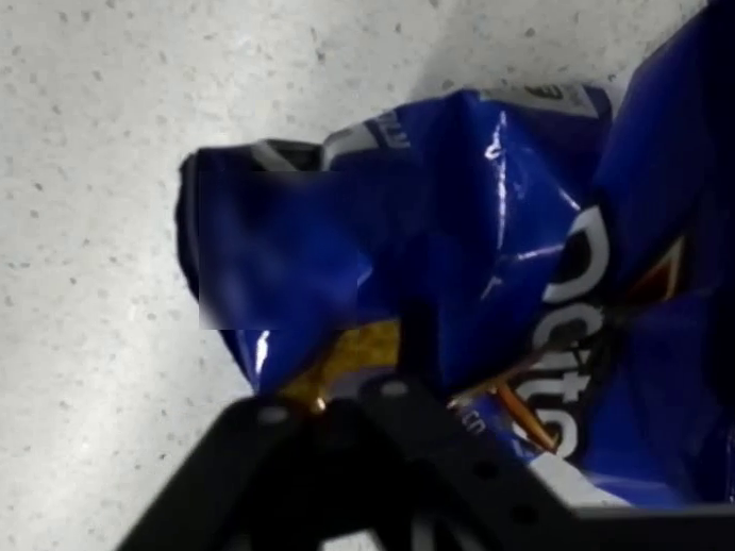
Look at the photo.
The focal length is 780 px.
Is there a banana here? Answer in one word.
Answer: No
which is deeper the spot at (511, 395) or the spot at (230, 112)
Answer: Looks like the spot at (230, 112).
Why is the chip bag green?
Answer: It isn't green; it's blue.
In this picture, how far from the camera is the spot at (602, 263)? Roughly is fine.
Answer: The depth is 0.15m.
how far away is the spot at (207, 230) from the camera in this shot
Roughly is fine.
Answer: 0.15m, roughly.
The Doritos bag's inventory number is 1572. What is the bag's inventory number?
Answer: 1572
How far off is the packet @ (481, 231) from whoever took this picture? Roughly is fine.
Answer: It's about 0.15m away.
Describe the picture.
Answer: A dark gripper reaches toward a crumpled, shiny blue Doritos bag on a pale speckled surface.
